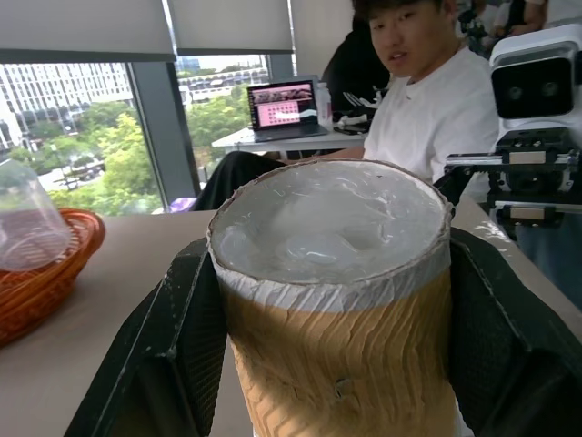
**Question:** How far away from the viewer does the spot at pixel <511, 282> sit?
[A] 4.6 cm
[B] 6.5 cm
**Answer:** [B]

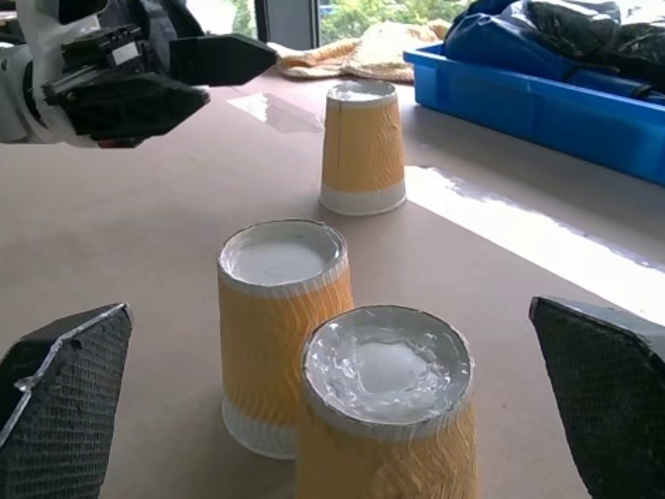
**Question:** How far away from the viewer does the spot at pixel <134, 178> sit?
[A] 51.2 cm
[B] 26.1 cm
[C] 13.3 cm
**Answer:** [A]

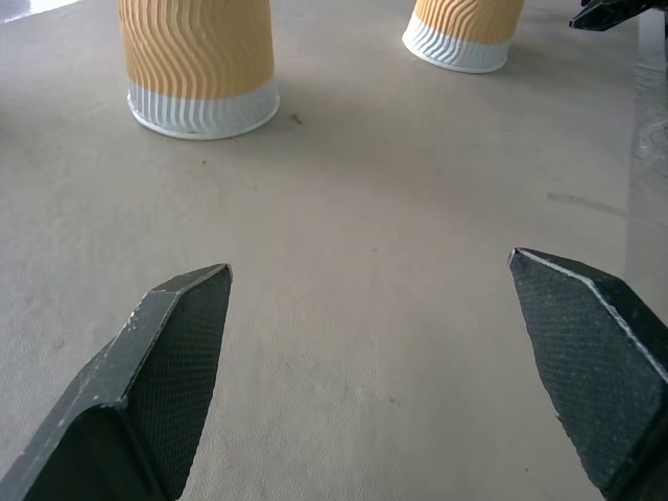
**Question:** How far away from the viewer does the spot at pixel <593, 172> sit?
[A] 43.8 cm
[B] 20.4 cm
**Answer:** [B]

